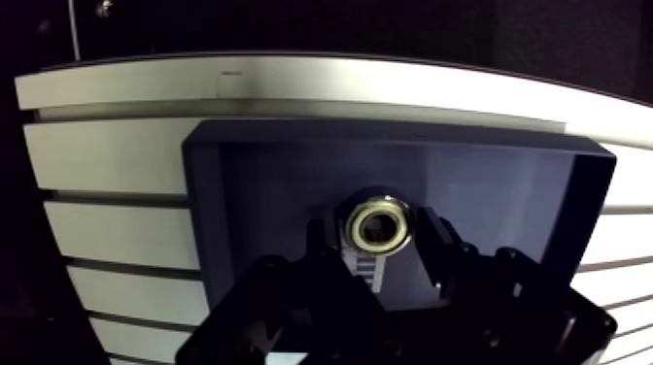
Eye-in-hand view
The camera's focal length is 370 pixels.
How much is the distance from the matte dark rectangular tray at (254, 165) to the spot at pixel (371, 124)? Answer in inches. 2.2 inches
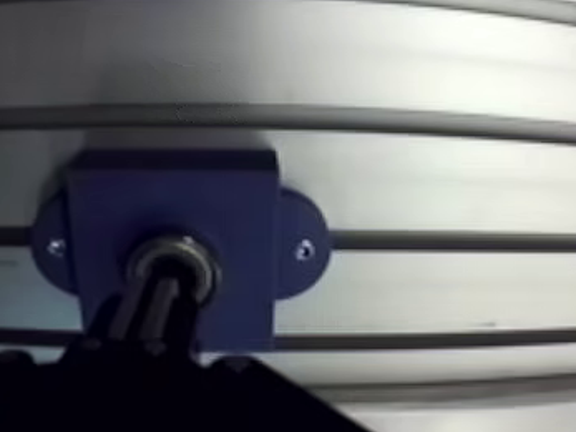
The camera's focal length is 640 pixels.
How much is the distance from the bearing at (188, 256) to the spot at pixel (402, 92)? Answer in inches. 3.9 inches
